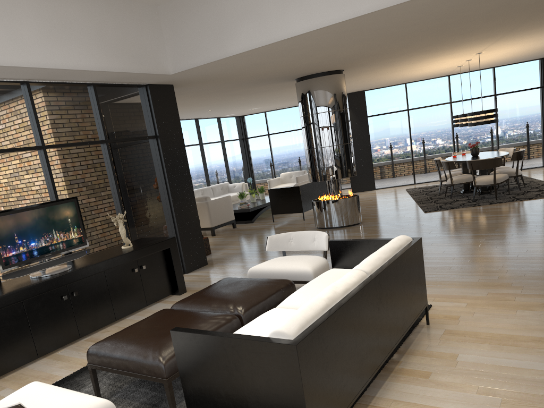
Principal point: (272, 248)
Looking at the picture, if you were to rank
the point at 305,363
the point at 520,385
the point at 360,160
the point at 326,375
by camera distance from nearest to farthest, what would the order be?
the point at 305,363
the point at 326,375
the point at 520,385
the point at 360,160

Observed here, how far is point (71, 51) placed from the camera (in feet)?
16.0

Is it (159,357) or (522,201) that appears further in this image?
(522,201)

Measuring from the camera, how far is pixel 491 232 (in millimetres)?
6541

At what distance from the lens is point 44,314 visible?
4.55 meters

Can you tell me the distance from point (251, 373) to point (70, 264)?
350 centimetres

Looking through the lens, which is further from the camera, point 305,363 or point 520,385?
point 520,385

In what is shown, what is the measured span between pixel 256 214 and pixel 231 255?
337 cm

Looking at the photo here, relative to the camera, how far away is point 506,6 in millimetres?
5226

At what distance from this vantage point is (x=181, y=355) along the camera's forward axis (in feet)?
8.45

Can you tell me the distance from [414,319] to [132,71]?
4.27m

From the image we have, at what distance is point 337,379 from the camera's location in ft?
8.09

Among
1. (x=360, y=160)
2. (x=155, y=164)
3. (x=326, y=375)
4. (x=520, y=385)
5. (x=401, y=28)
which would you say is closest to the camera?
(x=326, y=375)

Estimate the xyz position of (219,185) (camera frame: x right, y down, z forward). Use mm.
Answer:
(-1499, -1828, 13435)

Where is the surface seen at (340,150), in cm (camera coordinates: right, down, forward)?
(122, -174, 830)

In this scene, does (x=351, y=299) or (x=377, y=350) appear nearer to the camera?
(x=351, y=299)

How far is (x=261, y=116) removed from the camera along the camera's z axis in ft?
48.2

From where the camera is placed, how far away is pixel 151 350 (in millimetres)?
3091

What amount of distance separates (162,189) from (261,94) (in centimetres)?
420

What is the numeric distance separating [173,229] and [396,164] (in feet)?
27.0

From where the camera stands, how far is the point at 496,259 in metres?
5.33

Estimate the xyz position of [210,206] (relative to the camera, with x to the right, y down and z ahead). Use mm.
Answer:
(-1290, -884, 9861)

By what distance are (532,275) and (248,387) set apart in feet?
11.7
